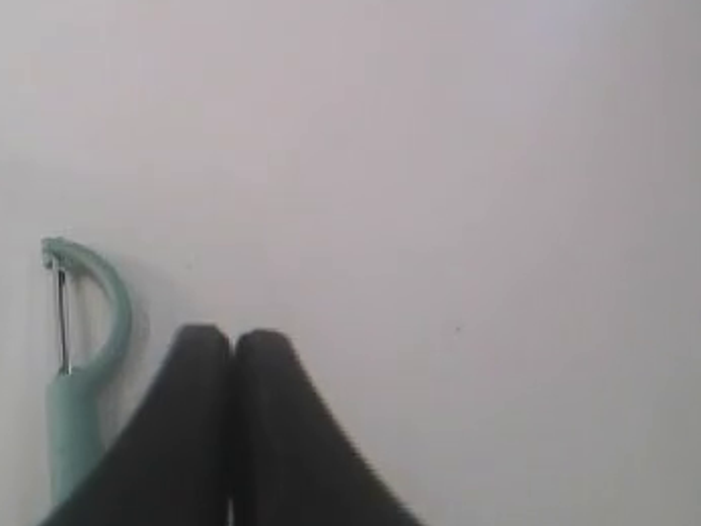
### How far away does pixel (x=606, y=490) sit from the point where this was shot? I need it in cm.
38.2 centimeters.

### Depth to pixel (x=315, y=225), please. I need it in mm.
428 millimeters.

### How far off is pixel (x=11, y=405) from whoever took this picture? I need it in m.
0.366 meters.

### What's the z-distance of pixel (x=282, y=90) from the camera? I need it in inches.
18.5 inches.

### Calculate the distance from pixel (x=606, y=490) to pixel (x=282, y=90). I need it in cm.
21.9 centimeters.

